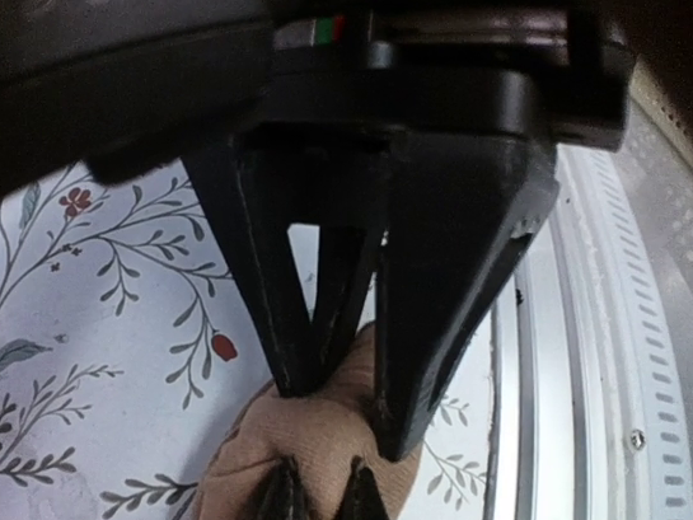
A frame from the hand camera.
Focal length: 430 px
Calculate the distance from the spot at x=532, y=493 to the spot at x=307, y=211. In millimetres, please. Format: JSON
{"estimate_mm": 130}
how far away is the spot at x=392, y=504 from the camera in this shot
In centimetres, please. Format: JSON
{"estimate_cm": 9.6}
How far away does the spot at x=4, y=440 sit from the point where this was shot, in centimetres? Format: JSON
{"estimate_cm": 9.7}
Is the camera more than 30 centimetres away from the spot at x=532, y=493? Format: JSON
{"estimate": false}
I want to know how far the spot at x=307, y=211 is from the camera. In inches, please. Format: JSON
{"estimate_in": 4.0}
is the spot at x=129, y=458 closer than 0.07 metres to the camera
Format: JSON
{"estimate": false}
